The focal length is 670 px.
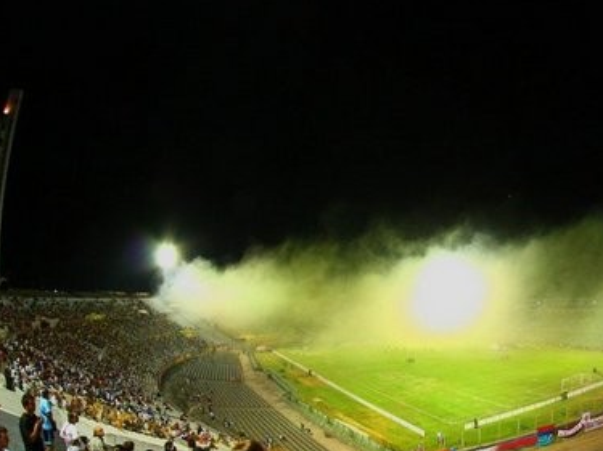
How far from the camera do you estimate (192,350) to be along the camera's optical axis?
56.4m

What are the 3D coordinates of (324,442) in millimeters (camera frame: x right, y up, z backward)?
(1105, -10335, -31932)

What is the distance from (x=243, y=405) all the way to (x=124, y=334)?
44.8ft

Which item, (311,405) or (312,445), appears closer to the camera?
(312,445)

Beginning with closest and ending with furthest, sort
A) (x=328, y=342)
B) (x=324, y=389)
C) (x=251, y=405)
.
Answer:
(x=251, y=405) < (x=324, y=389) < (x=328, y=342)

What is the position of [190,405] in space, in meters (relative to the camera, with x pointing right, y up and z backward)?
(-5.93, -9.79, -37.29)

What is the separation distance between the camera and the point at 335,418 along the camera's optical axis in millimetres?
37153

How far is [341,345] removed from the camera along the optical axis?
73.8 m

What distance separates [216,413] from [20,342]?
10.9 m

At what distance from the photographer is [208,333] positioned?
68538 millimetres

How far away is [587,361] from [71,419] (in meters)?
52.5

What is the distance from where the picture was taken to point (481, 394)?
42573 mm

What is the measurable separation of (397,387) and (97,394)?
80.7 feet

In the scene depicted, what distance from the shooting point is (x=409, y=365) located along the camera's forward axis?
183ft

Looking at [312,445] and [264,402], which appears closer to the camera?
[312,445]

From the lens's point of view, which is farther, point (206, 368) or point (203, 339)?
point (203, 339)

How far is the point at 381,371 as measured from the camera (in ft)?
175

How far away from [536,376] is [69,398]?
36.1 m

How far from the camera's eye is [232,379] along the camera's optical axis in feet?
157

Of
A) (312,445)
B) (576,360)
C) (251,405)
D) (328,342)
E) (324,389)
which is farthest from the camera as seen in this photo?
(328,342)

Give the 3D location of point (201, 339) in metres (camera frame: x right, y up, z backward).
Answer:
(-8.98, -10.47, -62.79)

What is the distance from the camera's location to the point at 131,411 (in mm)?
26434

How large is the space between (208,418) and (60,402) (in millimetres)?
14699
